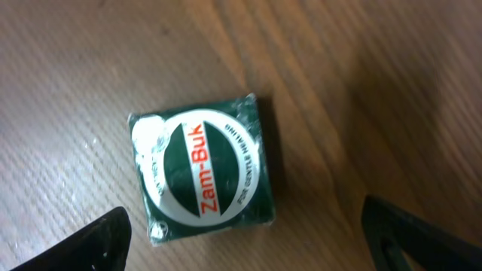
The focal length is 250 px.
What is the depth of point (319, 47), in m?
0.146
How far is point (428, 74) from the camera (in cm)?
15.2
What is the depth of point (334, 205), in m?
0.147
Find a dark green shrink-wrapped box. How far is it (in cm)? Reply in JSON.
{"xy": [198, 141], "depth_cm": 11.7}
